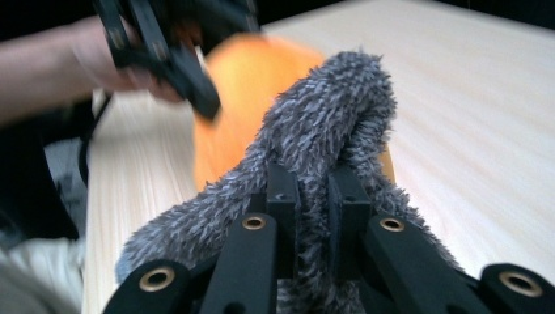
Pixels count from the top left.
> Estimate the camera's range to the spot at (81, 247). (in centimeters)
The spot at (81, 247) has a depth from the camera of 32.5 centimeters.
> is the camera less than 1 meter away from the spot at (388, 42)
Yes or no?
yes
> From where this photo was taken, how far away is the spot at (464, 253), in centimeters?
The spot at (464, 253) appears at a camera distance of 18.7 centimeters.
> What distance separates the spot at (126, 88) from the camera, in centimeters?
From the lens, the spot at (126, 88) is about 24.4 centimeters away.
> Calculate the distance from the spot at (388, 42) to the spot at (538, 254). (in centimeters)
The distance from the spot at (388, 42) to the spot at (538, 254) is 34.1 centimeters.
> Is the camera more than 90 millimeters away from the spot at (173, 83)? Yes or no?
yes
